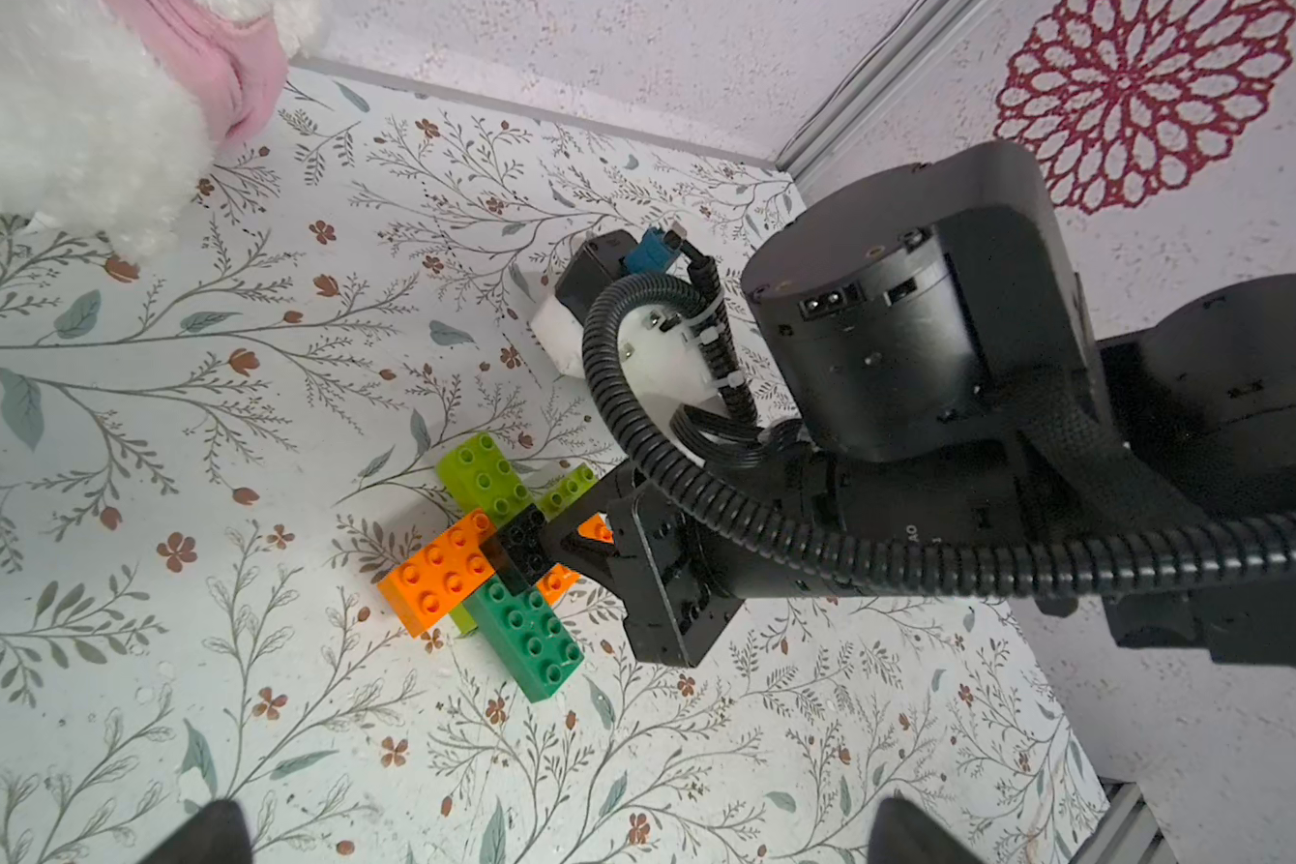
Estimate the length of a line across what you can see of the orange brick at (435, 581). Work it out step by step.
Real size: about 5.2 cm
Opposite edges: (395, 612), (480, 547)
Size in the image = sqrt((480 - 395)^2 + (612 - 547)^2) = 107 px
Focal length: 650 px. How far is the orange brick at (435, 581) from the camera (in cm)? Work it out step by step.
Depth = focal length * real size / size in the image = 650 * 5.2 / 107 = 31.6 cm
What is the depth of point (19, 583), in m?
0.271
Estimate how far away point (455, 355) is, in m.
0.429
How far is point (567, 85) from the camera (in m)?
0.635
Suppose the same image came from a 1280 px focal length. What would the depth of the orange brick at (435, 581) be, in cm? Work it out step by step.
Depth = focal length * real size / size in the image = 1280 * 5.2 / 107 = 62.2 cm
